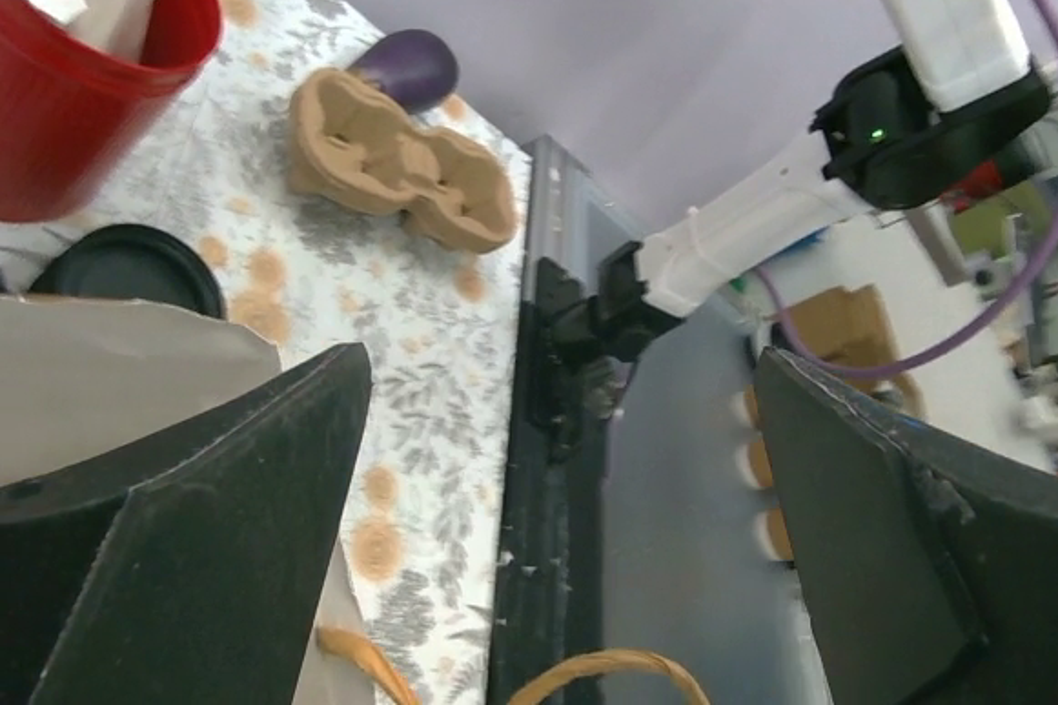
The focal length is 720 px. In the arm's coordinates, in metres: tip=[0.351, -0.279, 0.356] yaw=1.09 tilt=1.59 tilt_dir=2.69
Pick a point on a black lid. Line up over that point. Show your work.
Black lid: pixel (142, 263)
Spot straight below the gripper: (11, 642)
Offset right in the picture ~ -0.033 m (measured parallel to the ground, though from here the point appears right of the landing spot)
Offset up in the picture ~ 0.182 m
Picture right, in the arm's axes = (cos(yaw), sin(yaw)) = (cos(1.09), sin(1.09)) = (0.462, 0.887)
Picture up, in the arm's axes = (-sin(yaw), cos(yaw)) = (-0.887, 0.462)
Move = offset right * picture right + offset up * picture up = -0.033 * (0.462, 0.887) + 0.182 * (-0.887, 0.462) = (-0.177, 0.055) m
New position = tip + move = (0.351, -0.279) + (-0.177, 0.055) = (0.174, -0.224) m
Length of the move = sqrt((-0.177)**2 + 0.055**2) = 0.185 m
Lined up before the move (within 0.02 m)? 0.185 >= 0.02, so no
